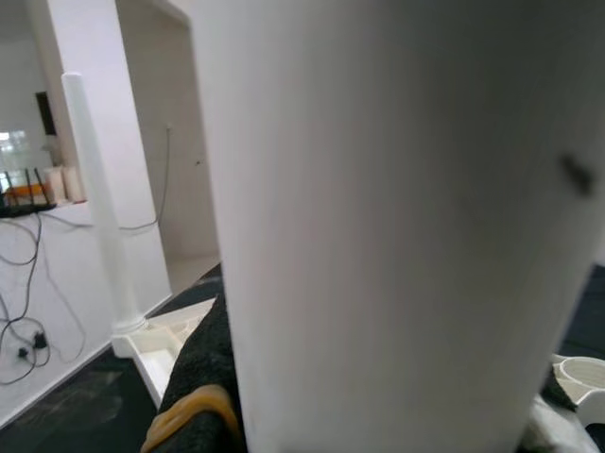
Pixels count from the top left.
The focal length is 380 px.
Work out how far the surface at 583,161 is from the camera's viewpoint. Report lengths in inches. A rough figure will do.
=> 2 inches.
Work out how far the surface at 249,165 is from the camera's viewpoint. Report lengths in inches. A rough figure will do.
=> 2 inches.
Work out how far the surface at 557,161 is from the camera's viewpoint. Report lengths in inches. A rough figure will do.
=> 2 inches.
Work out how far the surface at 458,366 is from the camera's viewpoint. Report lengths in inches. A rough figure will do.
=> 2 inches.
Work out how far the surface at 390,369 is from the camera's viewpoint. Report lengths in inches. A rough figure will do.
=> 2 inches.
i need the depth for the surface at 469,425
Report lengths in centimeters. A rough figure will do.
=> 6 centimeters.
